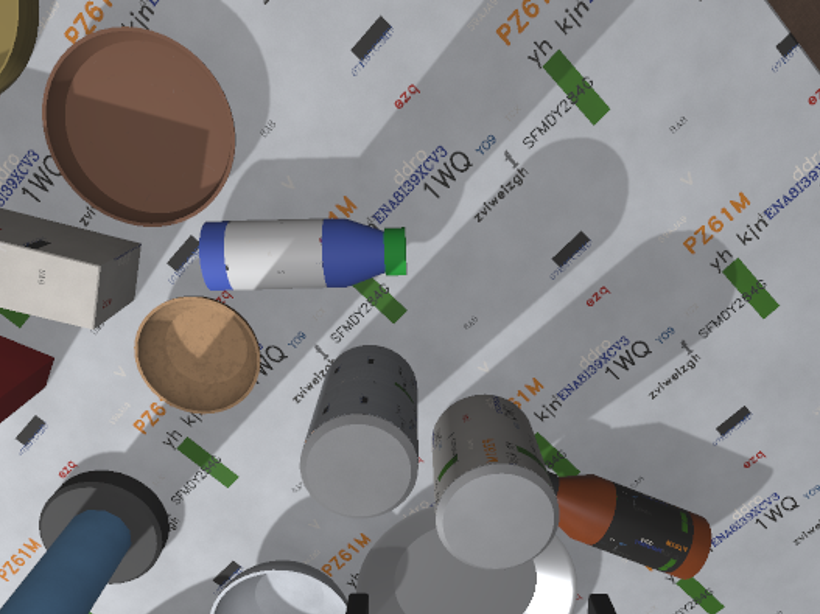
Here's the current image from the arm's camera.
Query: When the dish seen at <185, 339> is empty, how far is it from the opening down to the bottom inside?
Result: ~2.2 centimetres
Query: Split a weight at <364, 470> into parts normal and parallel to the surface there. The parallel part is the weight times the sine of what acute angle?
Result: ~0 deg
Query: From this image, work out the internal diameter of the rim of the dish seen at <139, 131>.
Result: ~10.8 centimetres
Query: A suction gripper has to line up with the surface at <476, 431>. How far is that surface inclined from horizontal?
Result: ~90 deg
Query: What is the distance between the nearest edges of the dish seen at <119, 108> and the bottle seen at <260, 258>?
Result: ~0.6 centimetres
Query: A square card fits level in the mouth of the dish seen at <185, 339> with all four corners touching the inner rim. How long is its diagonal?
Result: ~7.8 centimetres
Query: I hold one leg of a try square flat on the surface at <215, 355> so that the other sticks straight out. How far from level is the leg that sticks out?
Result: ~90 deg
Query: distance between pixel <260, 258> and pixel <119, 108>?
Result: ~12.6 centimetres
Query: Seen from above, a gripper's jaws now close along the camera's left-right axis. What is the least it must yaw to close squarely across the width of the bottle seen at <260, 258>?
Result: ~87 deg
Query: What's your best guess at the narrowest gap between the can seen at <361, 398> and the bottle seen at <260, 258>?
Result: ~4.7 centimetres
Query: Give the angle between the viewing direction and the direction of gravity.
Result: ~16 deg
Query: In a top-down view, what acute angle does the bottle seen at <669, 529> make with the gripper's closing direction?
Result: ~23 deg
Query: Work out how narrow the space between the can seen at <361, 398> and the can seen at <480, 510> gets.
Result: ~2.0 centimetres
